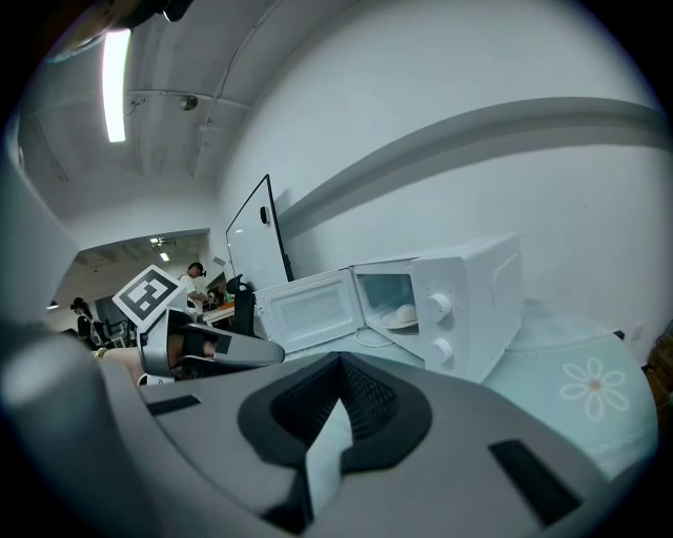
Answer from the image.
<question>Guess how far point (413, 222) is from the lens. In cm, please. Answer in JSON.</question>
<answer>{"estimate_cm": 73.9}</answer>
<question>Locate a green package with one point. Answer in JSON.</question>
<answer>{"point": null}</answer>
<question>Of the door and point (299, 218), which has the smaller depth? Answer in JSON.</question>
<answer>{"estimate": "door"}</answer>
